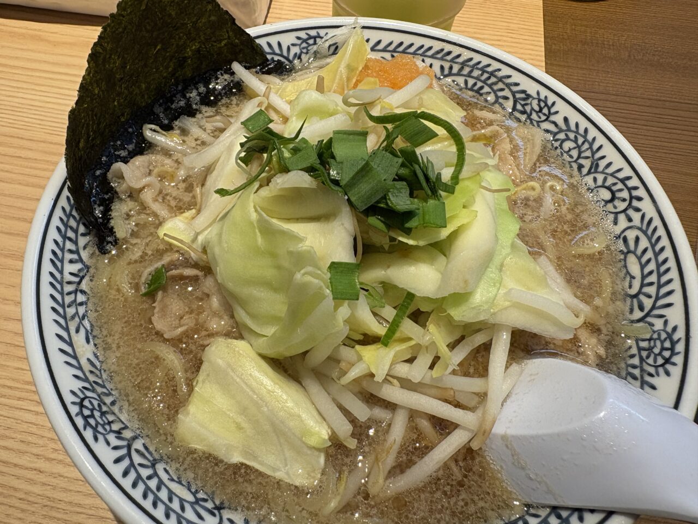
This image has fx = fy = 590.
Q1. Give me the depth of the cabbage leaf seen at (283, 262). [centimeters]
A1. The cabbage leaf seen at (283, 262) lies at roughly 17.9 centimeters from the camera.

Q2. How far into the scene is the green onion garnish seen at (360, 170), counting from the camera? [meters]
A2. In camera coordinates, the green onion garnish seen at (360, 170) has a depth of 0.177 meters.

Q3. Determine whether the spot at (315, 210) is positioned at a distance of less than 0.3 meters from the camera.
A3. Yes

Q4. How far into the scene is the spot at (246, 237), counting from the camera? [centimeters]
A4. The estimated depth of the spot at (246, 237) from the camera is 18.7 centimeters.

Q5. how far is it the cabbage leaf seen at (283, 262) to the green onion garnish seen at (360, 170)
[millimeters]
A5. Straight-line distance, the cabbage leaf seen at (283, 262) to the green onion garnish seen at (360, 170): 36 millimeters.

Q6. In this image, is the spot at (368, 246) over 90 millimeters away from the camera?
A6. Yes

